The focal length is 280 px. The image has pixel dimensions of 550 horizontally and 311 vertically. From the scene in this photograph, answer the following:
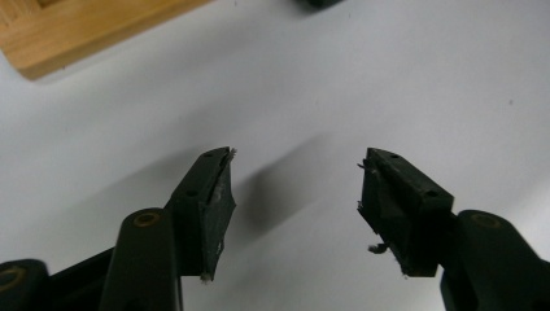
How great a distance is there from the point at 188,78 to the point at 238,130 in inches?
1.33

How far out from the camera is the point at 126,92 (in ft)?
0.41

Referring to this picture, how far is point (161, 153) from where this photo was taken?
126 mm

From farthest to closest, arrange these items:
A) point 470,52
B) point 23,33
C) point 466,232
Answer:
point 470,52, point 23,33, point 466,232

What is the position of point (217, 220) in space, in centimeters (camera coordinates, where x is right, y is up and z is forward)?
(-1.7, -1.9, 8.2)

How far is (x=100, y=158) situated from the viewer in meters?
0.12

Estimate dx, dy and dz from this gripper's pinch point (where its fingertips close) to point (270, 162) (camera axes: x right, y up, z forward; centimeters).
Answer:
(-1.2, 0.4, 2.1)

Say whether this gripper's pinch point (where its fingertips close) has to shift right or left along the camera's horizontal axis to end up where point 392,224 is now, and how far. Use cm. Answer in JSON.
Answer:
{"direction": "right", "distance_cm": 2.4}

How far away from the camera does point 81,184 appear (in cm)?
11.8

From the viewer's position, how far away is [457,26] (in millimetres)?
165

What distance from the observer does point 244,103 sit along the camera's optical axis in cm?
13.6

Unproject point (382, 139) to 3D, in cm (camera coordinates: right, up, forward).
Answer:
(5.6, 0.9, 14.6)

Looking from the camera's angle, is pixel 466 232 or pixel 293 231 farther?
pixel 293 231

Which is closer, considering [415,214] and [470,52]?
[415,214]

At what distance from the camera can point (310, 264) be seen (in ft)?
0.43

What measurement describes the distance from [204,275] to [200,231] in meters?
0.01

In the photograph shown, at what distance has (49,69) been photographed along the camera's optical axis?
0.12m

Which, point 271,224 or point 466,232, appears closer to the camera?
point 466,232

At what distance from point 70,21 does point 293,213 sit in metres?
0.13

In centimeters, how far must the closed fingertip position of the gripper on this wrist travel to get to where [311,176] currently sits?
2.5

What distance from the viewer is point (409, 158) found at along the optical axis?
14.8 cm

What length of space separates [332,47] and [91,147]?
0.411ft

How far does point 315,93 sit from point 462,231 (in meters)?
0.10

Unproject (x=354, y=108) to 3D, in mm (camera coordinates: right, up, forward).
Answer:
(41, 25, 146)

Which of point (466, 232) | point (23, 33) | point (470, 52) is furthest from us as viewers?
point (470, 52)

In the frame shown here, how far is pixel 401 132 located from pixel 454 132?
3.3cm

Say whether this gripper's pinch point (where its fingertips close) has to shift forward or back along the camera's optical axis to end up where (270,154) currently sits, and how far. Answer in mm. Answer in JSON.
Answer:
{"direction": "forward", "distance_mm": 21}
